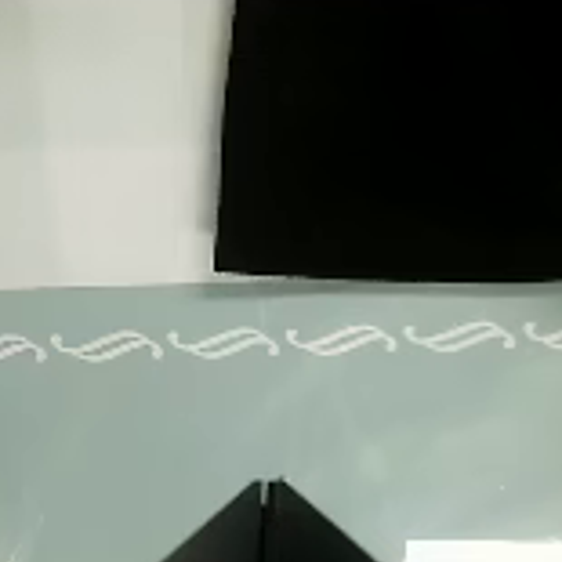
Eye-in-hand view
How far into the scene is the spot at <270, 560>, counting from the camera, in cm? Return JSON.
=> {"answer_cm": 17.3}
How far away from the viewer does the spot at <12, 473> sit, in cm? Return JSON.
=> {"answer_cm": 27.7}
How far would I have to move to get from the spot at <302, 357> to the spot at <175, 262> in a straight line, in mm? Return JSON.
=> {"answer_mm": 50}
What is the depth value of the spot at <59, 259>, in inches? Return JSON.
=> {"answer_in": 10.0}
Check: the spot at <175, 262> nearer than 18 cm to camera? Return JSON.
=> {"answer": false}
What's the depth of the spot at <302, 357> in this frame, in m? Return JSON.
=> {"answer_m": 0.266}
